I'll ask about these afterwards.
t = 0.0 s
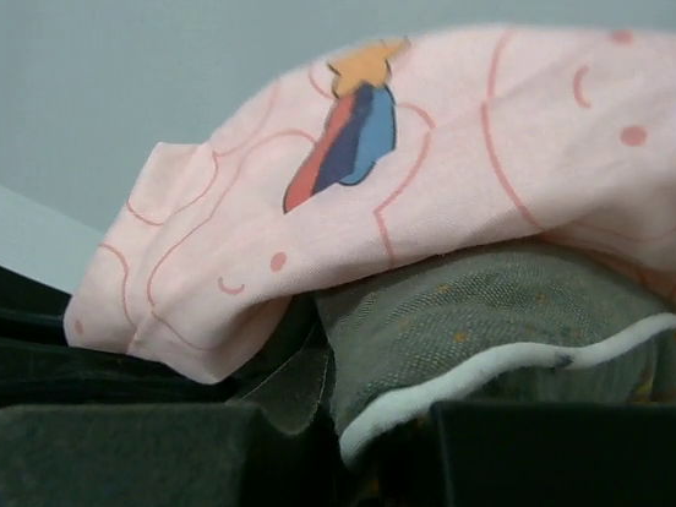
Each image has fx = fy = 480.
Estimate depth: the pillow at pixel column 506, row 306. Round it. about 3 inches
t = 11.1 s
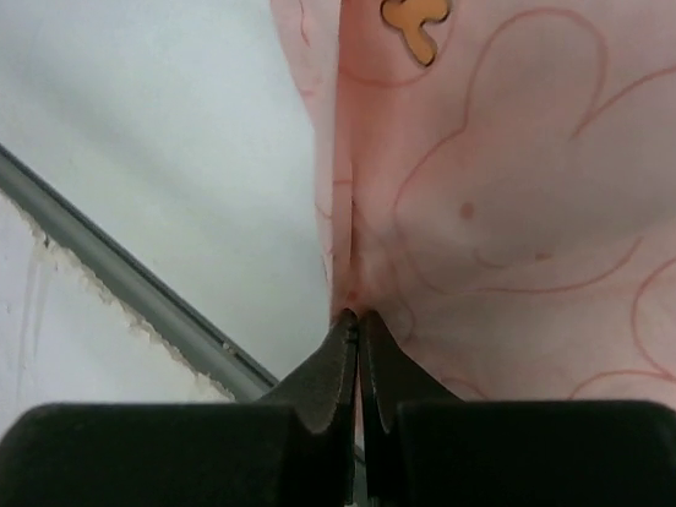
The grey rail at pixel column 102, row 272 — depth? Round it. about 8 inches
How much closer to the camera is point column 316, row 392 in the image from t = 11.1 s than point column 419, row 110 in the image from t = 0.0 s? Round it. 1 inch
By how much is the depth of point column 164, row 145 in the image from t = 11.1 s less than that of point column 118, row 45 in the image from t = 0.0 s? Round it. 14 inches
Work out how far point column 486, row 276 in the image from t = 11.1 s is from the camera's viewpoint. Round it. about 5 inches
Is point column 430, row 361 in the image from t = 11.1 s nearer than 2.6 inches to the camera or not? no
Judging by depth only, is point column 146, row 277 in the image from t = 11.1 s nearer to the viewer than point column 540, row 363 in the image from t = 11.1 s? no
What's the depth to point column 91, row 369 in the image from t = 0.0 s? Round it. about 5 inches
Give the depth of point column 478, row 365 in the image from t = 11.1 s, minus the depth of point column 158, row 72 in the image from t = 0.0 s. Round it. -17 inches
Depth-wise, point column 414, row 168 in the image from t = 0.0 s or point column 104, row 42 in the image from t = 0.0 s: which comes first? point column 414, row 168 in the image from t = 0.0 s
